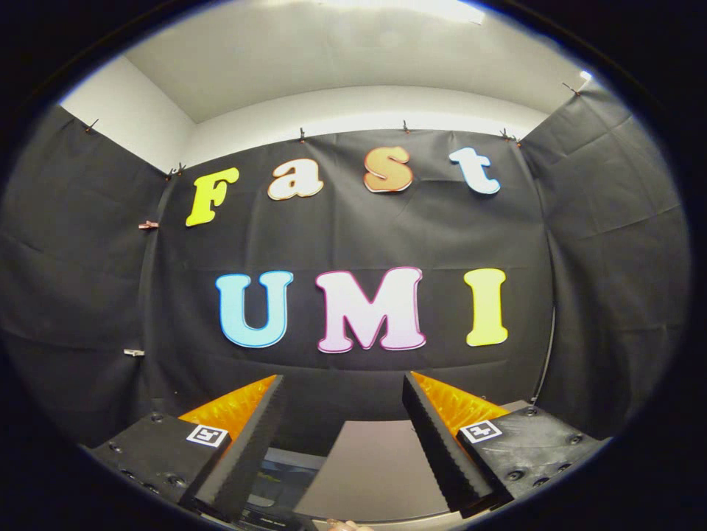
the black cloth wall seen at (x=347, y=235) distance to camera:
86 cm
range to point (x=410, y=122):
103 cm
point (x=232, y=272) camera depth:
87 cm
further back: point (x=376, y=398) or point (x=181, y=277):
Point (x=181, y=277)
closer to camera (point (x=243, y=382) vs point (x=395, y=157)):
Point (x=243, y=382)
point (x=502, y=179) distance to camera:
86 cm
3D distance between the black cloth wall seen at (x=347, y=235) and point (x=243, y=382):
75 cm
